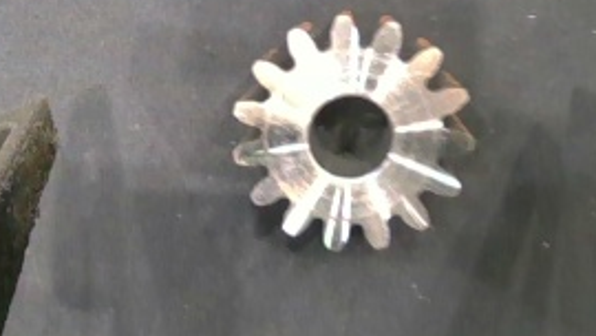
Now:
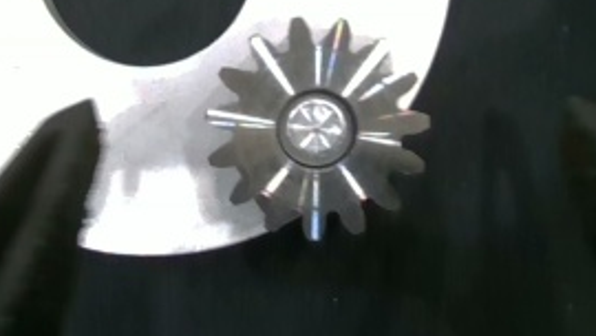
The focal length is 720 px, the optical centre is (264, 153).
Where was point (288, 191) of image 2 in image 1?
moved
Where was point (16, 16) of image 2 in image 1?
out of view
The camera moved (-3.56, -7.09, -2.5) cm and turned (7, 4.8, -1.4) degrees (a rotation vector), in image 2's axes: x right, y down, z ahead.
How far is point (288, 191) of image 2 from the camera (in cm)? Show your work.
Same point in image 1: it moved, so can't triangulate
Estimated depth ~ 13.6 cm
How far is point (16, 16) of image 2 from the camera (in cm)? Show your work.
Same point in image 1: out of view, so can't triangulate
Estimated depth ~ 16.4 cm
